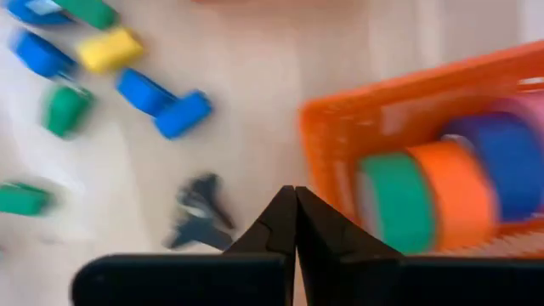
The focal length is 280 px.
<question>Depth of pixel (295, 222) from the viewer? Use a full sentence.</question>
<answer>The depth of pixel (295, 222) is 76 millimeters.</answer>
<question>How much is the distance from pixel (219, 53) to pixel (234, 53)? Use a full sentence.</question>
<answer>The distance separating pixel (219, 53) and pixel (234, 53) is roughly 10 millimeters.</answer>
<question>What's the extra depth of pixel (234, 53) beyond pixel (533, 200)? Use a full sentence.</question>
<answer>How much farther pixel (234, 53) is than pixel (533, 200) from the camera: 62 millimeters.</answer>
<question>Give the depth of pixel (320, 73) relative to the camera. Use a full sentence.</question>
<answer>Pixel (320, 73) appears at a camera distance of 188 millimeters.</answer>
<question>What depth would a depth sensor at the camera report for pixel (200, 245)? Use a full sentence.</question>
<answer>Seen from the camera, pixel (200, 245) lies at a depth of 216 millimeters.</answer>
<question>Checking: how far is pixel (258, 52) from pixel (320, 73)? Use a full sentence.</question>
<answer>A string stretched from pixel (258, 52) to pixel (320, 73) would measure 45 millimeters.</answer>
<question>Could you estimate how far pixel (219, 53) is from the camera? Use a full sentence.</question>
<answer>The image puts pixel (219, 53) at a depth of 193 millimeters.</answer>
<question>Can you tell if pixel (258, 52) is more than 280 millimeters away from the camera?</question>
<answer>No</answer>
